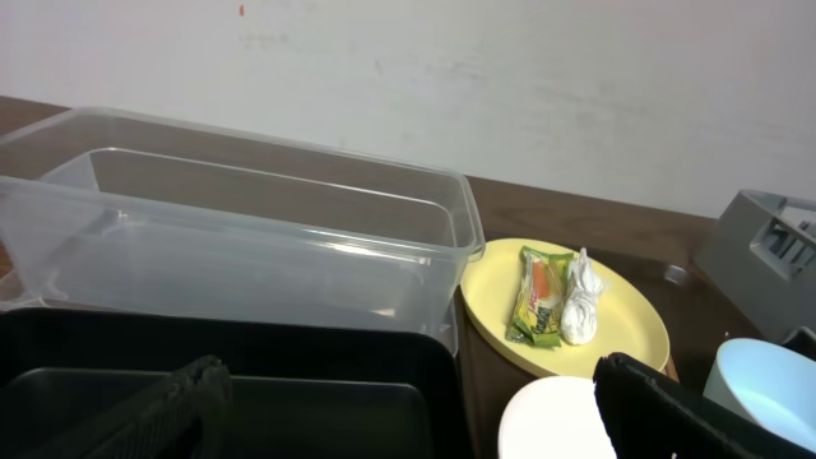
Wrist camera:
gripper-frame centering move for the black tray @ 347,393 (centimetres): left by 4.2; down by 14.6
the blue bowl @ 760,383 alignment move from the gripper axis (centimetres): right by 28.2; down by 18.3
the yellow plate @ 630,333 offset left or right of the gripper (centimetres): right by 20.0
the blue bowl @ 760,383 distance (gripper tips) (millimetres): 377
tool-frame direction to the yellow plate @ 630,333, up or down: down
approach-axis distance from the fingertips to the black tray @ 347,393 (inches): 5.0
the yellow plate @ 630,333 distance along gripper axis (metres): 0.225
